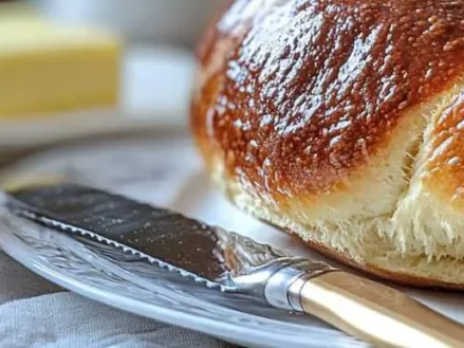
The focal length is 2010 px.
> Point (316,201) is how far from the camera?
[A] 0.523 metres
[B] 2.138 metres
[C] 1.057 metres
A
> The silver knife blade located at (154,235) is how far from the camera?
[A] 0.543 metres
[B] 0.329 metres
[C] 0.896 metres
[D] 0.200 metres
A
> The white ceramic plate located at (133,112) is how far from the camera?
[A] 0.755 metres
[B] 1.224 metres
A
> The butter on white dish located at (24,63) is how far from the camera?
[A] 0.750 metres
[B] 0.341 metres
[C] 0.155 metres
A
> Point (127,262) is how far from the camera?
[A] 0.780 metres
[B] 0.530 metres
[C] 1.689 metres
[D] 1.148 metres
B
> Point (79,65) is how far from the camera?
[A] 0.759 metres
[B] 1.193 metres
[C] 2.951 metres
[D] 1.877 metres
A
